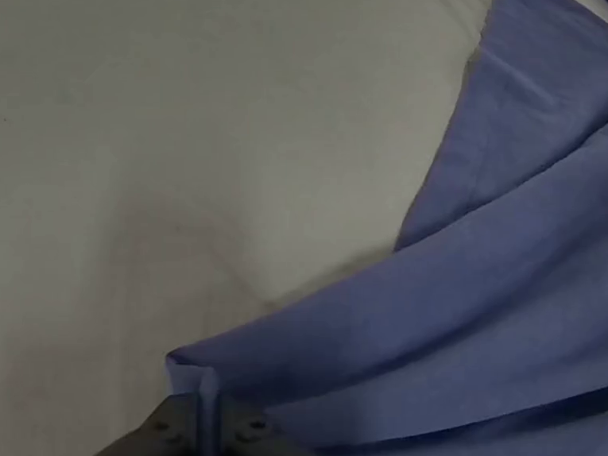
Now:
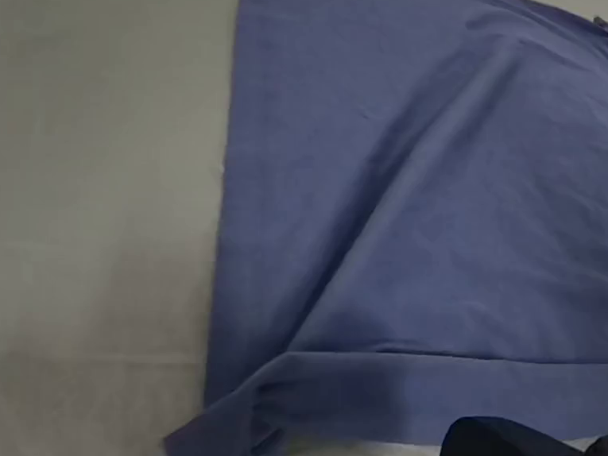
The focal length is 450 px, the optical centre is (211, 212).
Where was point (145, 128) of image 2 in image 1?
[118, 220]
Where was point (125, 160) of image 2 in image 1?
[87, 286]
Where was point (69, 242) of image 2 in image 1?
[11, 442]
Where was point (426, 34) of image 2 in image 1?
[501, 24]
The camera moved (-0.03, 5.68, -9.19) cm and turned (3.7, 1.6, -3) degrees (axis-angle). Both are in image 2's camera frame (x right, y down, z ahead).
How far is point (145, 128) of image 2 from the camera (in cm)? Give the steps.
In image 1: (118, 220)
Lens distortion: small
With the camera's turn undone = (118, 220) rotated by (-3.7, -1.6, 3) degrees = (103, 244)
Disparity in y = 244 − 128 = 116 px
Pixels from centre = 244 − 212 = 32 px
Depth = (focal length × move down − pixels from centre × move ahead) / disparity = (450 × 5.68 − 32 × (-9.19)) / 116 = (2556 − (-294.08)) / 116 = 2850.08 / 116 = 24.6 cm
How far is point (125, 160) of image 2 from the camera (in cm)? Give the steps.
In image 1: (87, 286)
Lens distortion: small
With the camera's turn undone = (87, 286) rotated by (-3.7, -1.6, 3) degrees = (67, 310)
Disparity in y = 310 − 160 = 150 px
Pixels from centre = 310 − 212 = 98 px
Depth = (focal length × move down − pixels from centre × move ahead) / disparity = (450 × 5.68 − 98 × (-9.19)) / 150 = (2556 − (-900.62)) / 150 = 3456.62 / 150 = 23.0 cm
